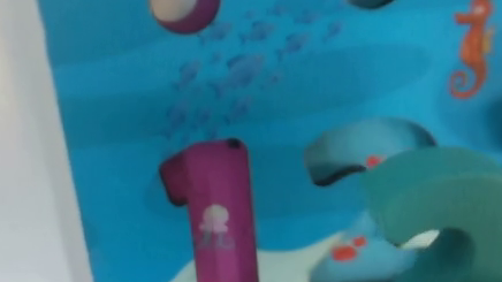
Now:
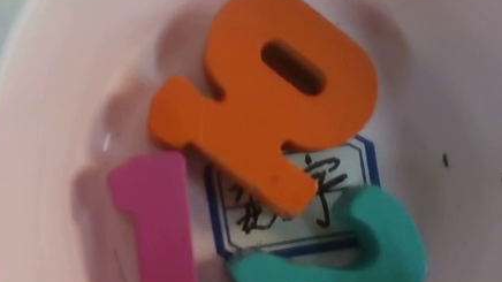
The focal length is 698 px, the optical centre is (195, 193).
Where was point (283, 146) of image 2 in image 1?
out of view
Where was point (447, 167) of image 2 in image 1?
out of view
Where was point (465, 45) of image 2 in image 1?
out of view
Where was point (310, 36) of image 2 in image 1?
out of view
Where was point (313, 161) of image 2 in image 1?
out of view
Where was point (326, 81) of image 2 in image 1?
out of view
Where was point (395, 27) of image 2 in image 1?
out of view
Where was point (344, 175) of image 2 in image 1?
out of view
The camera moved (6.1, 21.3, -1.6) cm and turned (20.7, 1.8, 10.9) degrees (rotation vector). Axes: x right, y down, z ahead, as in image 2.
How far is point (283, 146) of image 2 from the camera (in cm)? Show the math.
Same point in image 1: out of view, so can't triangulate
Depth by eye ≈ 14.4 cm
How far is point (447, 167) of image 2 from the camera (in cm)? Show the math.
Same point in image 1: out of view, so can't triangulate
Depth by eye ≈ 15.5 cm
